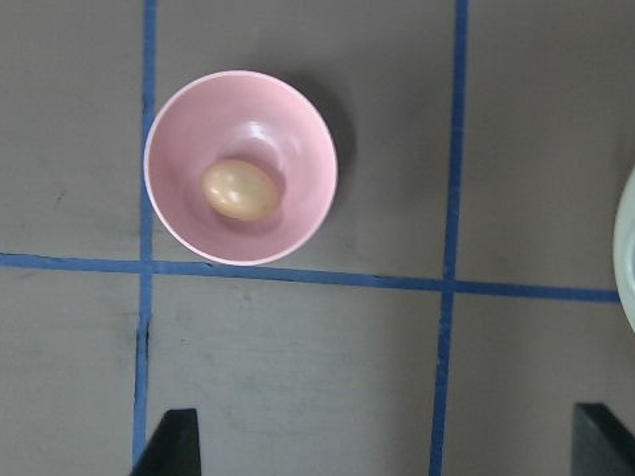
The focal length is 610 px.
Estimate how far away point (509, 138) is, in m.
0.475
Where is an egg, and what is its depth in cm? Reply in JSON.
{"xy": [238, 187], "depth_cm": 45.1}
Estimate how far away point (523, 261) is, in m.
0.480
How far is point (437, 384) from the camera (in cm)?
48.7
